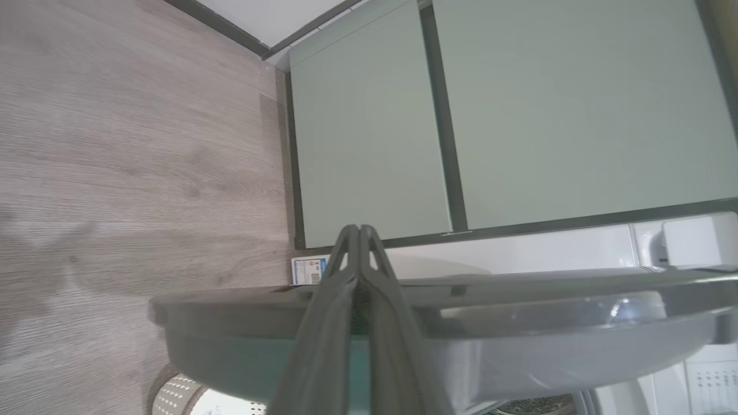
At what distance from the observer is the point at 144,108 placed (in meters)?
0.54

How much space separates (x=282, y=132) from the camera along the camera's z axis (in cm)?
87.3

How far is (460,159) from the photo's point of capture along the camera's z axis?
52.3 centimetres

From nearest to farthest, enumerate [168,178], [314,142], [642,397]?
[642,397]
[168,178]
[314,142]

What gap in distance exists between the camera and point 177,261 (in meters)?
0.55

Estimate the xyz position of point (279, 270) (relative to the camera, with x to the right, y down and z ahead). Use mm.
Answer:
(-240, 193, 775)

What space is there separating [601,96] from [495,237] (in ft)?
0.88

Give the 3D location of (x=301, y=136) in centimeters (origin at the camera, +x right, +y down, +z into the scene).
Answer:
(-17.5, -16.6, 75.2)

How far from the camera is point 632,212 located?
0.38m

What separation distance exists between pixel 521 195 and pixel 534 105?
5.90 inches

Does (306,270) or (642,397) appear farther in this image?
(306,270)

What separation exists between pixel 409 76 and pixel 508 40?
19.4 cm

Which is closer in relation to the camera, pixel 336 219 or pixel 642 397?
pixel 642 397

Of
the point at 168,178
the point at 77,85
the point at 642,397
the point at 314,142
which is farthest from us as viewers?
the point at 314,142

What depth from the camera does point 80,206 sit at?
43.5cm

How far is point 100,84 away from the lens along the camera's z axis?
48.2 centimetres

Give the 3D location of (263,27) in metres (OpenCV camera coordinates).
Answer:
(-0.293, -0.484, 0.786)

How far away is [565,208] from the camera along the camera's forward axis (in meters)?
0.43

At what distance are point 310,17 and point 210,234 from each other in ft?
2.04

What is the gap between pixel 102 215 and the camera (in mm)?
459

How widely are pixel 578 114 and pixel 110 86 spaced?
0.80m

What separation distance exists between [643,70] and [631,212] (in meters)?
0.21

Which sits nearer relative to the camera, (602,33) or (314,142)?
(602,33)
